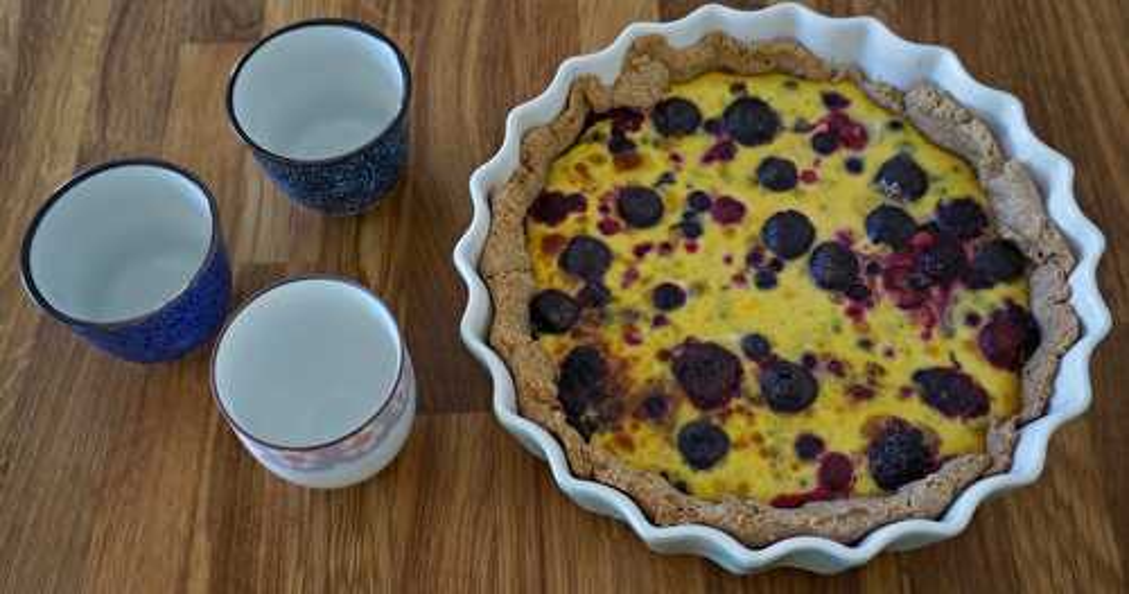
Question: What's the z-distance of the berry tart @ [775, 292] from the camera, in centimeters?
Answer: About 74.0 cm

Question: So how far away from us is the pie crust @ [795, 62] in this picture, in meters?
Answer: About 0.779 m

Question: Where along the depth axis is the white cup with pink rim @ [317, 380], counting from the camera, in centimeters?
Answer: About 74.2 cm

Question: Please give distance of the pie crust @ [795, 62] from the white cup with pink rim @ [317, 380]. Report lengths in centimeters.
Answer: About 25.1 cm

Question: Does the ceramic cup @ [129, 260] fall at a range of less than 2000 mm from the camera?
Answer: Yes

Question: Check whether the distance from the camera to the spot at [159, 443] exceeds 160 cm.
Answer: No

